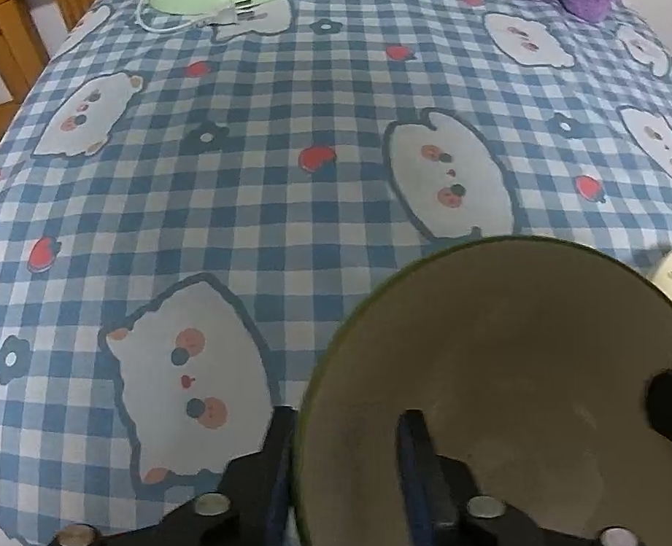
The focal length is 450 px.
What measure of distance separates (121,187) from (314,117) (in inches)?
5.24

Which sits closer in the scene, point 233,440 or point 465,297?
point 465,297

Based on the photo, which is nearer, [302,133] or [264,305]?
[264,305]

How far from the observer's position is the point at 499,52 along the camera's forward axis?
34.0 cm

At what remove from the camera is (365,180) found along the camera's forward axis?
0.259 m

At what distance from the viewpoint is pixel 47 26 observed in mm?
485

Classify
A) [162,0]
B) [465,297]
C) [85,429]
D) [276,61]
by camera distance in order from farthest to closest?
[162,0], [276,61], [85,429], [465,297]

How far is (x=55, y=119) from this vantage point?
0.290m

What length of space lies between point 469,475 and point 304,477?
0.127 feet

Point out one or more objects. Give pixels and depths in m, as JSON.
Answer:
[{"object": "green bowl", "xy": [508, 423], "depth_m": 0.132}, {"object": "table", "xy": [311, 101], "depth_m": 0.293}]

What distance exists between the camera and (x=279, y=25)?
0.345m

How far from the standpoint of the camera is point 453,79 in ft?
1.030

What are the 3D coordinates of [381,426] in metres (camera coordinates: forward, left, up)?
(0.117, -0.013, -0.042)

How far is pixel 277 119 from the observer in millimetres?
285

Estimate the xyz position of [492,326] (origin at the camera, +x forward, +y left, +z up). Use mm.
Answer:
(131, -48, -16)

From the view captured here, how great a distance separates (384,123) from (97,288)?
0.670 ft

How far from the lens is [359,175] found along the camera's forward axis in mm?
261

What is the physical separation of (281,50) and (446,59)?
132mm
